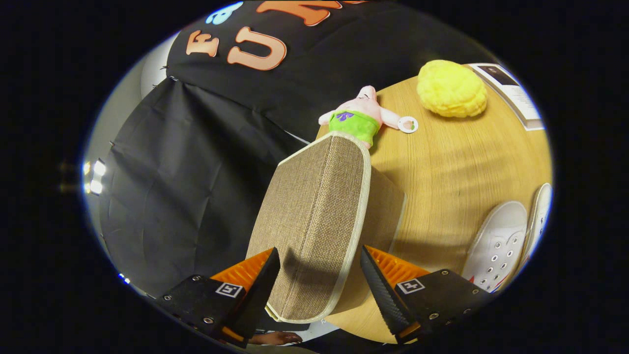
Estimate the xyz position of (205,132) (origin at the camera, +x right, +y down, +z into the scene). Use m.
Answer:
(-0.645, -0.330, 0.708)

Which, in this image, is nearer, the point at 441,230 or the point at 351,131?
the point at 441,230

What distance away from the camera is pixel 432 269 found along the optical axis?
163 millimetres

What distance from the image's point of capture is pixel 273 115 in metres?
0.90

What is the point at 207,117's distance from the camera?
709 millimetres

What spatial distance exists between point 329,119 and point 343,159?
0.32 metres

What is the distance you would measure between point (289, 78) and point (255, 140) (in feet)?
1.50

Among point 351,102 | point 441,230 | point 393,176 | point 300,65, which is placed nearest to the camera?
point 441,230

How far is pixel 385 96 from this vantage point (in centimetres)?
45.6

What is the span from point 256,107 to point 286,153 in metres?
0.40

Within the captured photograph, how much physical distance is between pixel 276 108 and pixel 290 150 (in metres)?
0.32

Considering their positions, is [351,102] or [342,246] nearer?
[342,246]

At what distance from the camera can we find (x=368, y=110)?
1.117 feet

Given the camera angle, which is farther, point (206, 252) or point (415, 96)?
point (206, 252)

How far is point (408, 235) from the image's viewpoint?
0.23 m

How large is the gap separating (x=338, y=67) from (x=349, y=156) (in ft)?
2.04

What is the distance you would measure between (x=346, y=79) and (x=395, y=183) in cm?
57.4

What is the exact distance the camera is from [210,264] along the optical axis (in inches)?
26.50

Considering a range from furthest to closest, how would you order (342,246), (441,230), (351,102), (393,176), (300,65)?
(300,65) > (351,102) > (393,176) > (441,230) > (342,246)

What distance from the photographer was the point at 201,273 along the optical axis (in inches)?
24.54

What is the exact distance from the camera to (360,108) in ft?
1.13

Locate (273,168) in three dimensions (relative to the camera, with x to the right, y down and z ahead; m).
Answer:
(-0.274, -0.105, 0.937)

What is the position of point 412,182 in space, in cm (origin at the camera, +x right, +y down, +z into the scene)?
(17.9, -0.2, 27.4)
